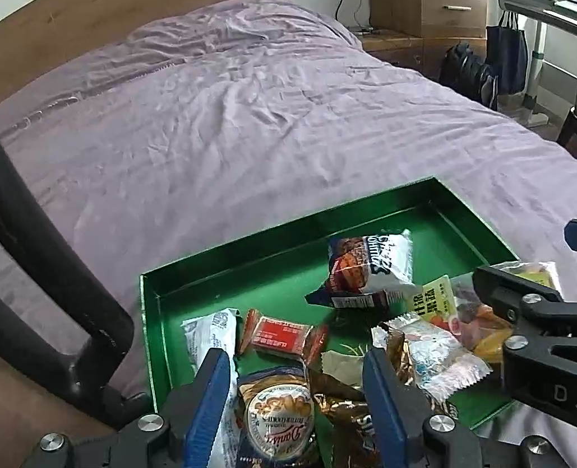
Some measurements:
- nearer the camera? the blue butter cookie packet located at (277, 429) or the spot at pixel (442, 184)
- the blue butter cookie packet located at (277, 429)
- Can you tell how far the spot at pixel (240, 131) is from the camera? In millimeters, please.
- ~492 millimeters
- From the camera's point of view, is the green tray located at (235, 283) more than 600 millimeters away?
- no
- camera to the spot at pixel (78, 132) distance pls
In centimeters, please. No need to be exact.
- ~64 centimeters
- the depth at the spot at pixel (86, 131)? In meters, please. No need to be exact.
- ~0.63 meters
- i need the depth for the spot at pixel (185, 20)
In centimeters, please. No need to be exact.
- ~105 centimeters
